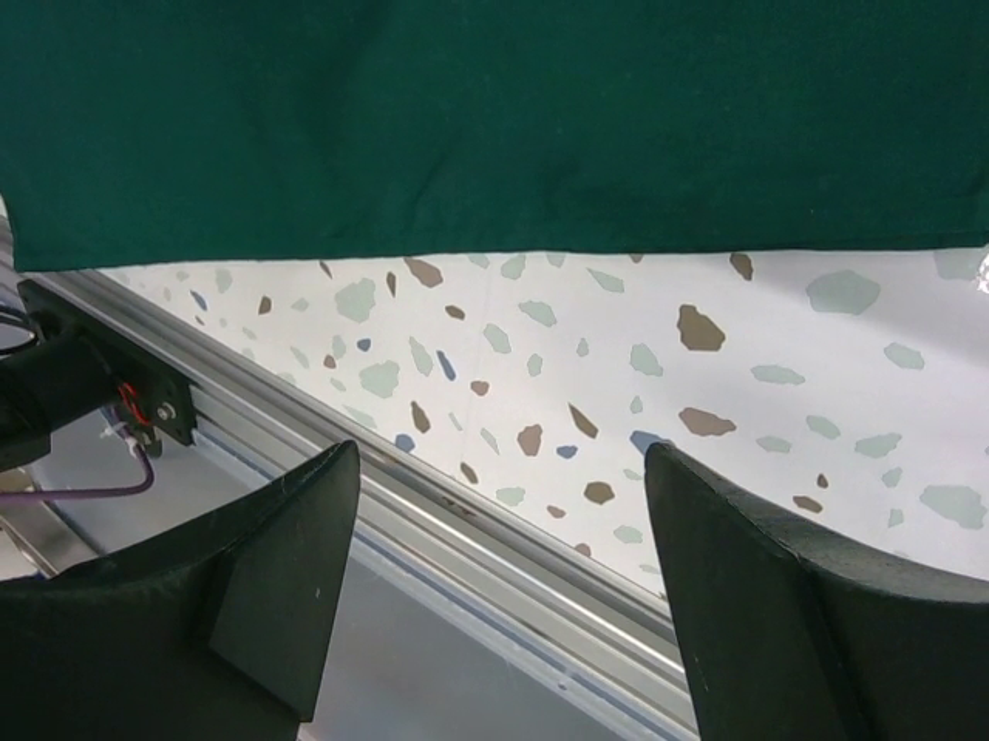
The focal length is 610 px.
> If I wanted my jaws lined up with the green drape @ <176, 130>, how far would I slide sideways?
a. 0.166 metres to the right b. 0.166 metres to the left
b
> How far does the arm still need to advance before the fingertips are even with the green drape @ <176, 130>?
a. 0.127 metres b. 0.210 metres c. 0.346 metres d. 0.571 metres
b
